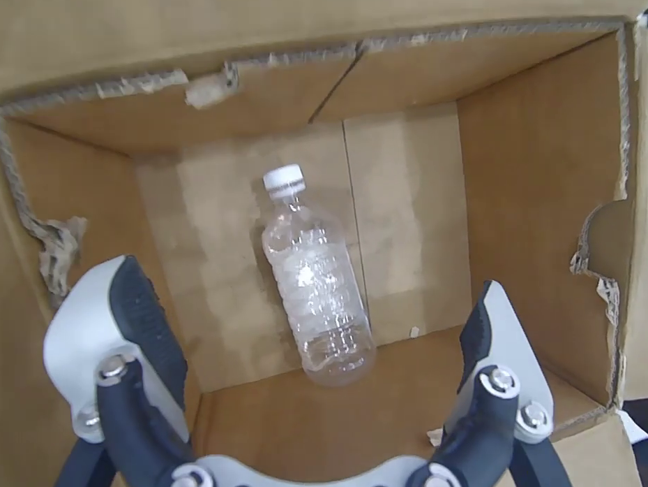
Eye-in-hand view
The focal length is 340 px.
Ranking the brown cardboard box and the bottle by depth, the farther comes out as the bottle.
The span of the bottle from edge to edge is 63 mm.
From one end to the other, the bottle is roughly 186 mm.
